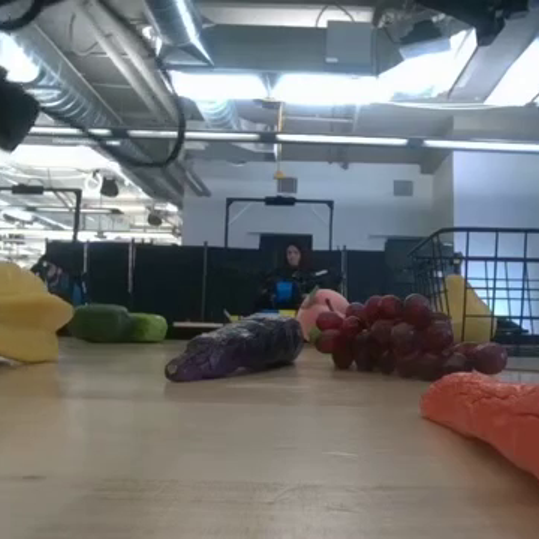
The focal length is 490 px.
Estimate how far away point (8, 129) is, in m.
0.367
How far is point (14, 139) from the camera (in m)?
0.374
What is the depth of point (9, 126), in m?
0.363
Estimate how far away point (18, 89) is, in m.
0.355
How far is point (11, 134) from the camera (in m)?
0.371
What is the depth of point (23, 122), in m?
0.356
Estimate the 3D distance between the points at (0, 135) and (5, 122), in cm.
2.1
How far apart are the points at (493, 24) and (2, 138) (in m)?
0.470
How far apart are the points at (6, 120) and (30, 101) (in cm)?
2.2
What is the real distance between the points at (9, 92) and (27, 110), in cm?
1.5
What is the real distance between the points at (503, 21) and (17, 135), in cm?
45.8
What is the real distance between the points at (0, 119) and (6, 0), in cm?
8.1
